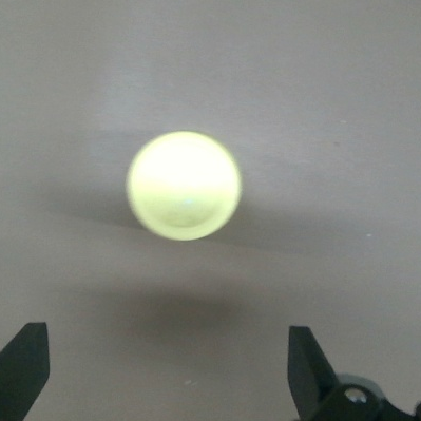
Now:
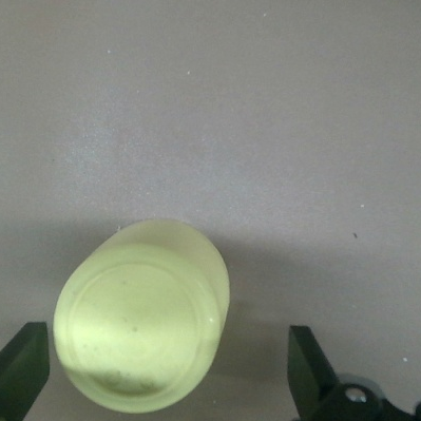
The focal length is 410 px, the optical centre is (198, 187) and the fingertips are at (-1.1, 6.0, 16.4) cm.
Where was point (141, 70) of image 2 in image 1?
[175, 13]
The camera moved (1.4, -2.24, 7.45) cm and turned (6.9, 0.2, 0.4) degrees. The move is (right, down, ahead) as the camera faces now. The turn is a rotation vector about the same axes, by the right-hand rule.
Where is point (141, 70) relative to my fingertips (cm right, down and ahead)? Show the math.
In image 1: (175, 13)
Lens distortion: small
With the camera's turn undone = (175, 13) rotated by (-6.9, -0.2, -0.4) degrees = (174, 69)
Disparity in x = 174 − 141 = 33 px
Pixels from centre = 174 − 198 = -24 px
Depth = (focal length × move right − pixels from centre × move ahead) ÷ disparity = (410 × 1.4 − (-24) × 7.45) ÷ 33 = (574 − (-178.8)) ÷ 33 = 752.8 ÷ 33 = 22.8 cm
Right of the camera = (x − centre x) × depth ÷ focal length = (141 − 198) × 22.8 ÷ 410 = -3.2 cm
Down from the camera = (y − centre y) × depth ÷ focal length = (70 − 187) × 22.8 ÷ 410 = -6.5 cm
Offset = (right, down, depth) − fingertips = (-3.2, -6.5, 22.8) − (-1.1, 6.0, 16.4) = (-2.1, -12.5, 6.4) cm
Between the fingers? no
